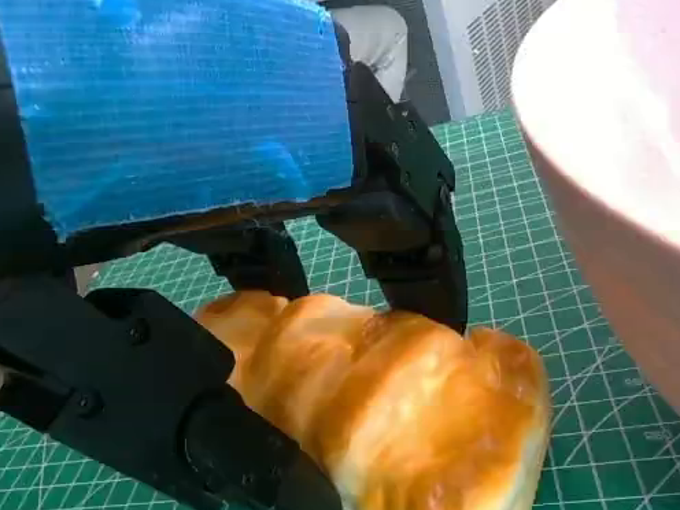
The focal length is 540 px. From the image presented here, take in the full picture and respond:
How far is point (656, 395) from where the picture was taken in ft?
0.48

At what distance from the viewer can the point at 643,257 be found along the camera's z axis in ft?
0.20

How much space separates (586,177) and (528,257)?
0.15 m

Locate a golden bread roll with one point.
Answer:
(392, 418)

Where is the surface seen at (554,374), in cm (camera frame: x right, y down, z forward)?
(6.6, 3.7, 16.1)

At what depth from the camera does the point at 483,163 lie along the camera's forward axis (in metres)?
0.28

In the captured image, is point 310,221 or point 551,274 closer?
point 551,274

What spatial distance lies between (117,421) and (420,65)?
1.51 metres

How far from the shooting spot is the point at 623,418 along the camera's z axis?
5.62 inches

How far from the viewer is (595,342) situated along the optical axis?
6.55 inches

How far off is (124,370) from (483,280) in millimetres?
155

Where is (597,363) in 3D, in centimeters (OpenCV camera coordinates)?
(7.8, 3.3, 16.0)

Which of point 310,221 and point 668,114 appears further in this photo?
point 310,221

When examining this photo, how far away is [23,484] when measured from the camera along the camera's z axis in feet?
0.66

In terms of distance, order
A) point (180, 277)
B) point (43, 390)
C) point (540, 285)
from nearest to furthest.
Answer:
point (43, 390)
point (540, 285)
point (180, 277)

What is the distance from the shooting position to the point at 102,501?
182mm

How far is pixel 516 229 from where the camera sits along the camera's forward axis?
225 mm

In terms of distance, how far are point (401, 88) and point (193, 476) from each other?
1450 mm
